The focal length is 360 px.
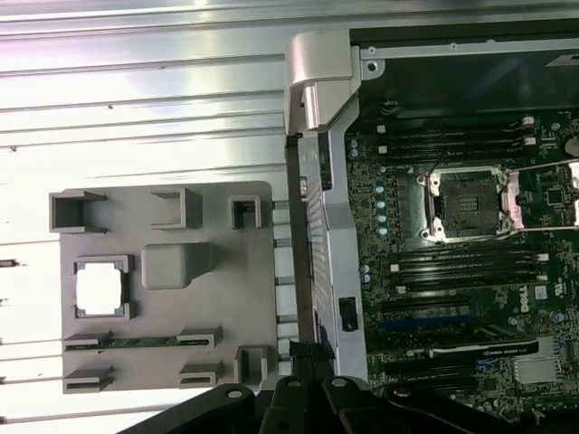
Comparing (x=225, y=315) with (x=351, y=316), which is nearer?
(x=351, y=316)

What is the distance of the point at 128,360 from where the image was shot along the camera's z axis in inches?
14.25

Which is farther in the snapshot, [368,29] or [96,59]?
[96,59]

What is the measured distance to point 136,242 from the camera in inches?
14.41

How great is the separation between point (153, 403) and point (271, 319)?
15.0 centimetres

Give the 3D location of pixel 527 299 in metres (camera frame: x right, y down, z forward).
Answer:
(0.244, 0.079, 0.360)

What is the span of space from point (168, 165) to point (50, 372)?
24.8cm

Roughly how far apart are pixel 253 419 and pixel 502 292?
341 millimetres

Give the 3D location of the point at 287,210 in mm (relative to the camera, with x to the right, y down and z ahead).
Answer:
(-1, -13, 378)

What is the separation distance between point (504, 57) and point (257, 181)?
234 mm

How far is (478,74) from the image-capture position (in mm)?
257

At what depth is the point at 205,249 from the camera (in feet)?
1.121

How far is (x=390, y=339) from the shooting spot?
12.45 inches

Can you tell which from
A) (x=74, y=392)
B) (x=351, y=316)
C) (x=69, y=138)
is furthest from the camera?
(x=69, y=138)

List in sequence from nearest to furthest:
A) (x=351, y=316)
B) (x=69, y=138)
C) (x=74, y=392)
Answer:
(x=351, y=316)
(x=74, y=392)
(x=69, y=138)

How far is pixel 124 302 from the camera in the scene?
355mm

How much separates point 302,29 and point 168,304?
0.324m

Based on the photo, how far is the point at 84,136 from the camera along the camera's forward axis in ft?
1.235

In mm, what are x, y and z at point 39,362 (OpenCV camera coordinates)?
(-258, 145, 367)

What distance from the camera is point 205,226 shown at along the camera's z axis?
370 mm

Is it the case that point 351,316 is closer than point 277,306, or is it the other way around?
point 351,316

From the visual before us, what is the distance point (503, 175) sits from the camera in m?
0.359

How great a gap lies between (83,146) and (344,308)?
328 millimetres
